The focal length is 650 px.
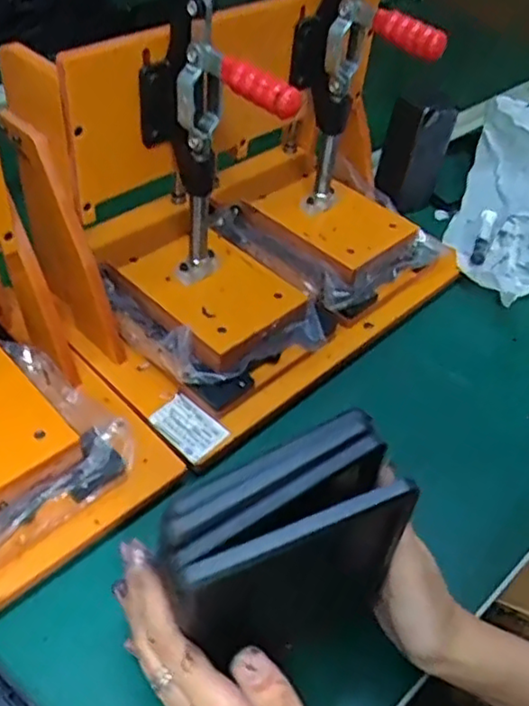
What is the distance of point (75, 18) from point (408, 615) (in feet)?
3.573

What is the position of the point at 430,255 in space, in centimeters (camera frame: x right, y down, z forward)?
(16.0, -9.4, 63.5)

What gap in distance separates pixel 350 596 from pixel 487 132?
1.881 ft

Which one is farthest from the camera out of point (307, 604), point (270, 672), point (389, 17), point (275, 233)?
point (275, 233)

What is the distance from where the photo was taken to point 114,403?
50.5cm

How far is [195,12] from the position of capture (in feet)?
1.313

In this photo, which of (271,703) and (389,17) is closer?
(271,703)

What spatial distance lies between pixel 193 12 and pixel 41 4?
823mm

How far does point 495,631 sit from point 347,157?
18.24 inches

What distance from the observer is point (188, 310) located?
536 millimetres

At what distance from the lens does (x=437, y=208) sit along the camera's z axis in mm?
776

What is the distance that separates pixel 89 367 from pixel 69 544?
15.2 cm

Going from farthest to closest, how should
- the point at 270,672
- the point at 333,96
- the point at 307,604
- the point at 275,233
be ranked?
the point at 275,233 > the point at 333,96 > the point at 307,604 > the point at 270,672

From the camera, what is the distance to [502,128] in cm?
74.4

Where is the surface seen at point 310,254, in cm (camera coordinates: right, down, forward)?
(4.2, -9.1, 60.2)

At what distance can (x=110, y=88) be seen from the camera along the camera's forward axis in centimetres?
52.4

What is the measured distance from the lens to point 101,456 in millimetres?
433

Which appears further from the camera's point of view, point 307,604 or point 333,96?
point 333,96

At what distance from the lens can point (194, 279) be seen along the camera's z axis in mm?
549

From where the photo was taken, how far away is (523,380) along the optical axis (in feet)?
1.967

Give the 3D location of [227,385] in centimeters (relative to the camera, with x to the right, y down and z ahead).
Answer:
(-2.9, 2.5, 51.0)

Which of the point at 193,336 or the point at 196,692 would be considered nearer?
the point at 196,692

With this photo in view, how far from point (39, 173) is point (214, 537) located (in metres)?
0.315
